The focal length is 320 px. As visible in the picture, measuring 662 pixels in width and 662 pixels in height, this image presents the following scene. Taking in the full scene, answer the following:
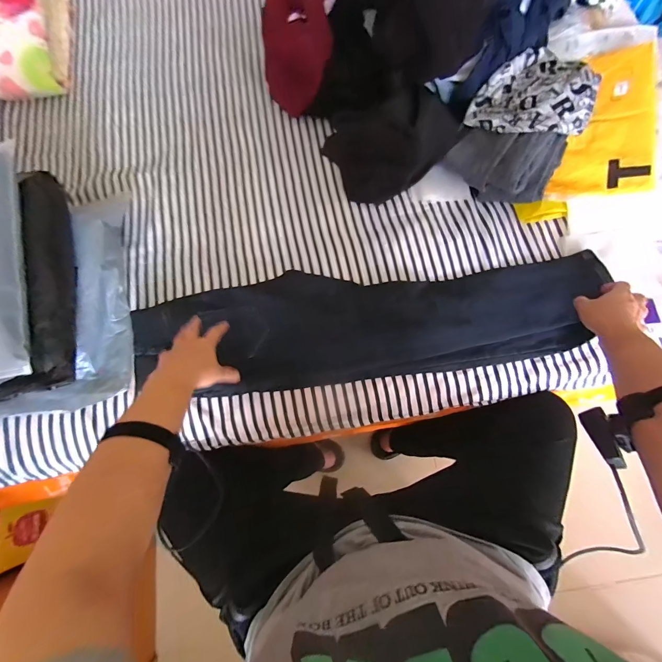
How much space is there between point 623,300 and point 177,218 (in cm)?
87.2

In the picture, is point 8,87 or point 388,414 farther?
point 8,87

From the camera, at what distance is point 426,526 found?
0.428 metres

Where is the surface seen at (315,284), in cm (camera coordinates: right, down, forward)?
(-3.3, -9.8, 66.6)

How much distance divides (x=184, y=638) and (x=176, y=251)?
106.4cm

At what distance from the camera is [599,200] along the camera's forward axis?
64.2 centimetres

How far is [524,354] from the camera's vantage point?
608 mm

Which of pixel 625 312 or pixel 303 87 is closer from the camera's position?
pixel 625 312

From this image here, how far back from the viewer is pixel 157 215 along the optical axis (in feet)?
2.428

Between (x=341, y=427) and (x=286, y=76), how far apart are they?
74.9 centimetres

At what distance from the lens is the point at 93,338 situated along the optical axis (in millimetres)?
617

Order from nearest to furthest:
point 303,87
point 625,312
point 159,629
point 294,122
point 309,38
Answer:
point 625,312 → point 309,38 → point 303,87 → point 294,122 → point 159,629

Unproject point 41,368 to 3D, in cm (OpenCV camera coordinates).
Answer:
(-46.8, 6.1, 51.3)

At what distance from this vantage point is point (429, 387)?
0.602 metres

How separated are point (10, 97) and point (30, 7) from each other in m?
0.207

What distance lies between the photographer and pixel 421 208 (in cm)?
70.7

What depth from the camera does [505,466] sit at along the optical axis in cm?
59.0

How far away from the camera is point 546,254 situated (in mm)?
670

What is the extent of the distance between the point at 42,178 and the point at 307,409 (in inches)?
25.06

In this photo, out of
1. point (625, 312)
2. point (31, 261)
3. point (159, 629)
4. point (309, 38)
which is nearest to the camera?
point (625, 312)

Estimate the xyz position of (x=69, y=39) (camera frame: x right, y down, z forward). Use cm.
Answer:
(-69.5, -77.5, 84.3)

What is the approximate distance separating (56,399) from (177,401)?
34.3 centimetres

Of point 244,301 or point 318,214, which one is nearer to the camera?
point 244,301
